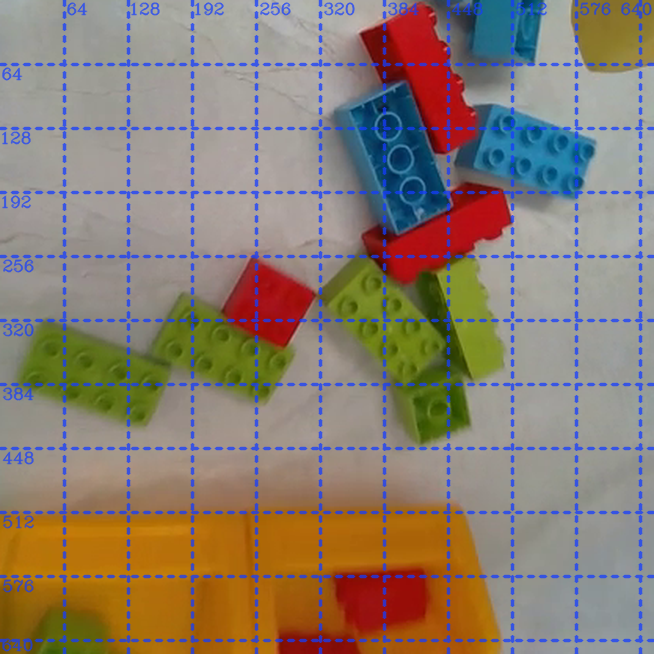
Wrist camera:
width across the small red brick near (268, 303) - 3.5 cm
